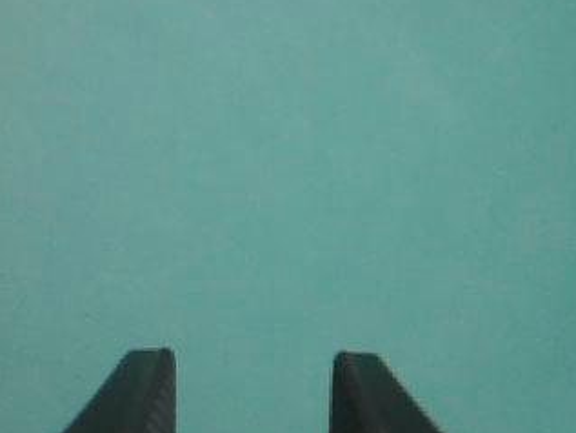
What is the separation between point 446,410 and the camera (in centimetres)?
39.9

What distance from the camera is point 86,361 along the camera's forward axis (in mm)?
317

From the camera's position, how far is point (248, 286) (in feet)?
1.152

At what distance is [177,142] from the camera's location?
33.7 centimetres

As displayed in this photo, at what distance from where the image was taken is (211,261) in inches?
13.52

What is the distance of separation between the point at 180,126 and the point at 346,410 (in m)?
0.242

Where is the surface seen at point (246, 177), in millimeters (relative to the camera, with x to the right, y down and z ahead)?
(-16, -15, 352)

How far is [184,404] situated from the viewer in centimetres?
33.6

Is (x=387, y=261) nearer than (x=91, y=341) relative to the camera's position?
No

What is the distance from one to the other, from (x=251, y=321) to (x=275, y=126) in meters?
0.078

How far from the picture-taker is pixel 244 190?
35.1 centimetres

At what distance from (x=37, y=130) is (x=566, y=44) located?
26.3cm

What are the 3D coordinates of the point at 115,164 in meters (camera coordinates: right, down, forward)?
(-0.063, -0.019, 0.325)

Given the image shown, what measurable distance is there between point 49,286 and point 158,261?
4.2 cm

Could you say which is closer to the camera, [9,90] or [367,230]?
[9,90]

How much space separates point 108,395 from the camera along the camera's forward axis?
103 millimetres

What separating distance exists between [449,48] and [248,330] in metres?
0.158

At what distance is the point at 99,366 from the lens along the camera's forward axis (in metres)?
0.320

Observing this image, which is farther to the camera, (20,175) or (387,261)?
(387,261)

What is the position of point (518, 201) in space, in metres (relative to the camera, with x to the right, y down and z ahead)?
(0.107, -0.007, 0.424)
